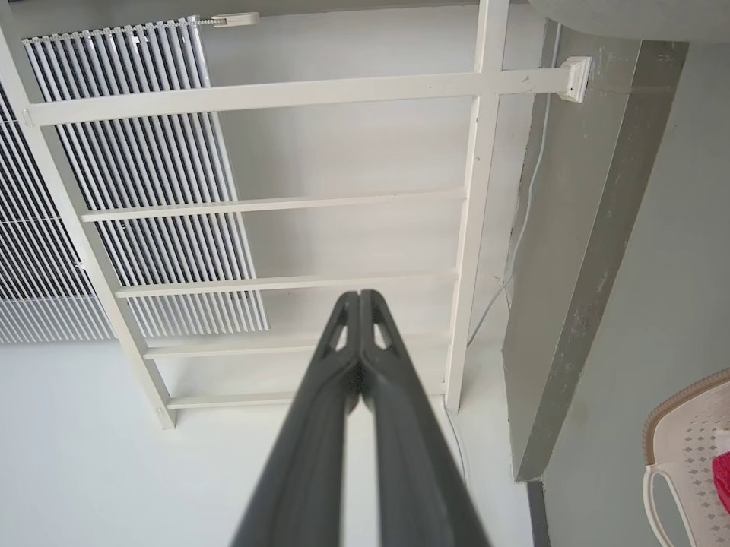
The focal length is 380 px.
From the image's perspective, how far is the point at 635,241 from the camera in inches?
25.71

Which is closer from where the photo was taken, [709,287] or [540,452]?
[709,287]

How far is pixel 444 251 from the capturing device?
1.101 meters

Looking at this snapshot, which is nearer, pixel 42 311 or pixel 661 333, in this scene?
pixel 661 333

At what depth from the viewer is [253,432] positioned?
1.073 m

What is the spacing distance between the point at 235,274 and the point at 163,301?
0.230m

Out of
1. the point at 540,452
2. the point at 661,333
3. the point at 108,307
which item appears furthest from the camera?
the point at 540,452

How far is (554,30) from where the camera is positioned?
0.762 metres

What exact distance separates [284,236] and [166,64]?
0.496 metres

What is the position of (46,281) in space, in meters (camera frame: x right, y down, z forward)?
(-0.953, 0.024, 1.048)

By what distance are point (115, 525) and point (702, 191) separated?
151.3 centimetres

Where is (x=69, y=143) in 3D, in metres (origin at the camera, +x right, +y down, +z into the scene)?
(-0.623, -0.276, 0.740)

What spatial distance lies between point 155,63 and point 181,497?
1112 millimetres

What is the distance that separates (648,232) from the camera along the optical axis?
622 millimetres

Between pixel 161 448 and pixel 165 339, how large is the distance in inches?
12.98

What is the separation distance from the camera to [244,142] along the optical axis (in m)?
0.929

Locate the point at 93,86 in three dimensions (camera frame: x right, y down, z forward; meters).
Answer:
(-0.567, -0.393, 0.734)

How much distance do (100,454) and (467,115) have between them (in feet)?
4.593

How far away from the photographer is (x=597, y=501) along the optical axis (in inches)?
31.52

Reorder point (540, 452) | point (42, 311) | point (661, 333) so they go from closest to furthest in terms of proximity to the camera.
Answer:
point (661, 333) < point (540, 452) < point (42, 311)

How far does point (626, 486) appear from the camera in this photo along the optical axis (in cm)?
70.5

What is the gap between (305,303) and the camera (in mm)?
1177

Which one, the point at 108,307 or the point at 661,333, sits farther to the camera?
the point at 108,307
